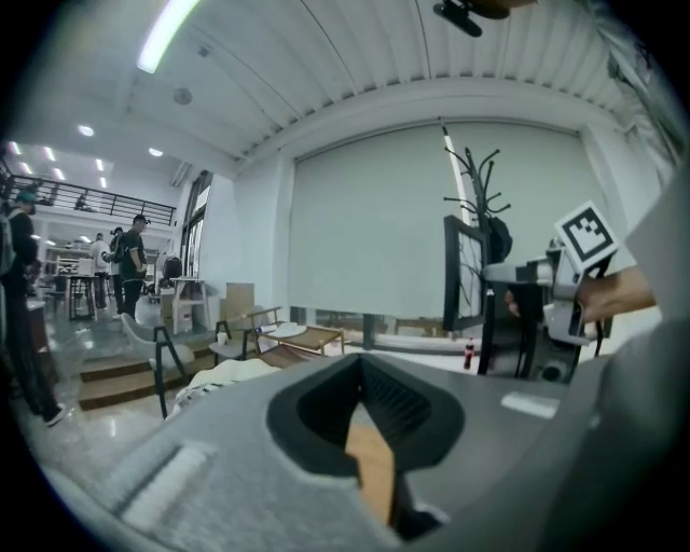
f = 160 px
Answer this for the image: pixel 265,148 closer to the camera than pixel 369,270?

No

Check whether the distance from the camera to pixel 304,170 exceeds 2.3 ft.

Yes

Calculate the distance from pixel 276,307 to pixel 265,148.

About 6.4 ft

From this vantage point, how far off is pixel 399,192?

About 4.1 ft

